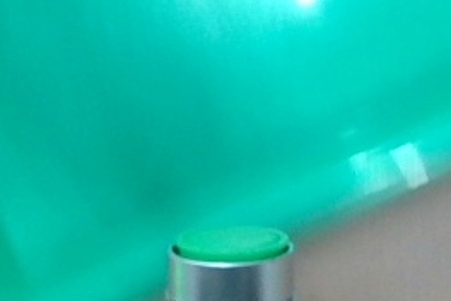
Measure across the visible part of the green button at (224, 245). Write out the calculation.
Physical size ≈ 2.3 cm
Endpoints: (175, 245), (289, 245)
Apparent size = 289 − 175 = 114 px
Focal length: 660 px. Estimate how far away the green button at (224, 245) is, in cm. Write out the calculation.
Distance = focal length × physical size ÷ apparent size = 660 × 2.3 ÷ 114 = 13.3 cm
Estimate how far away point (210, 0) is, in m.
0.232
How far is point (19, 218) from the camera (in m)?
0.241
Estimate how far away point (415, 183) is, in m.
0.232
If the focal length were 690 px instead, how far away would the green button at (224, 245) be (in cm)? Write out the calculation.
Distance = focal length × physical size ÷ apparent size = 690 × 2.3 ÷ 114 = 13.9 cm
